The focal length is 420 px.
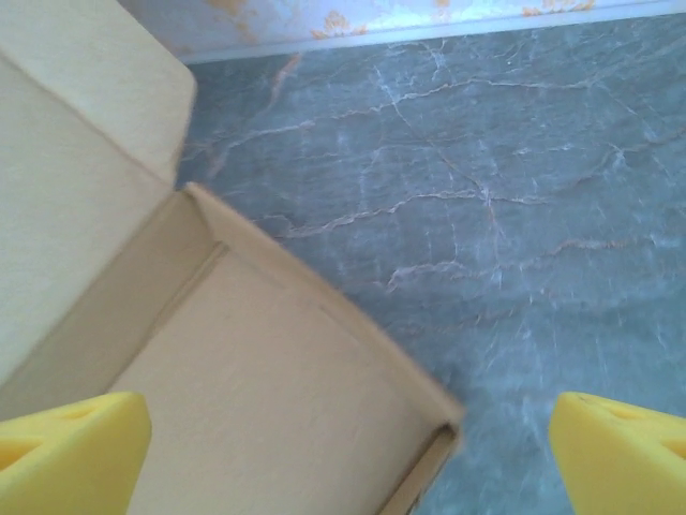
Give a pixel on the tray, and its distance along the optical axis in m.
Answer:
(268, 397), 0.217 m

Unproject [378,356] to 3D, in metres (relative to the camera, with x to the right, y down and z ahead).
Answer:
(0.016, 0.051, 0.210)

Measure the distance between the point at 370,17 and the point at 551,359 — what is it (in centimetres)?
23.9

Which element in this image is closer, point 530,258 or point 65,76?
point 65,76

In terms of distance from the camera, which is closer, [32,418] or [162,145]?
[32,418]

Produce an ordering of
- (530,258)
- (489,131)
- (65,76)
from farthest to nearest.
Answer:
(489,131), (530,258), (65,76)

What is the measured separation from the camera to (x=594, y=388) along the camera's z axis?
0.184 m

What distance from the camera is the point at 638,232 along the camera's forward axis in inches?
7.84

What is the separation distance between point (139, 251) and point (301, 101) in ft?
0.449

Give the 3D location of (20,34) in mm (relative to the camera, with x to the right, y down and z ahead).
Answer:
(-128, -86, 163)

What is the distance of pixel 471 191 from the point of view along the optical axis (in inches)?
8.83

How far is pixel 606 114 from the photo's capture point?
0.220 m

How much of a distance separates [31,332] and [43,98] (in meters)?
0.103

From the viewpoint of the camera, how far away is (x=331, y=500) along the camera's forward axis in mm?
195

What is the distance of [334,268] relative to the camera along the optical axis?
0.752ft

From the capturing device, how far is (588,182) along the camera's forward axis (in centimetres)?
21.2

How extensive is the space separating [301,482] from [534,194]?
18.5 cm

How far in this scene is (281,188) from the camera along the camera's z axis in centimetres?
25.2
